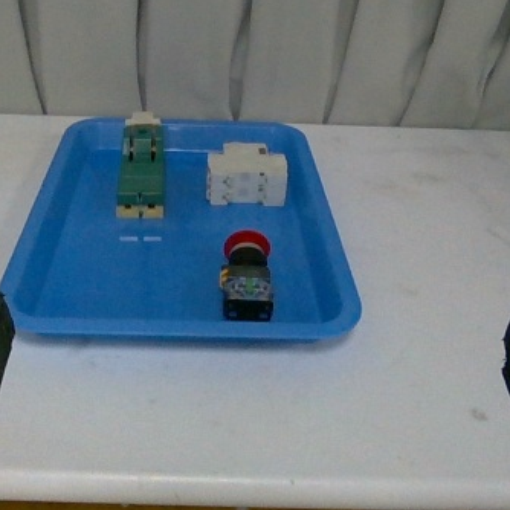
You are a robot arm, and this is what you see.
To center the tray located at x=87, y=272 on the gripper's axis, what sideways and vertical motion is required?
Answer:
left 3.7 in and down 9.9 in
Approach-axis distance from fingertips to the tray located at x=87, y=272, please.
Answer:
approximately 12.4 in
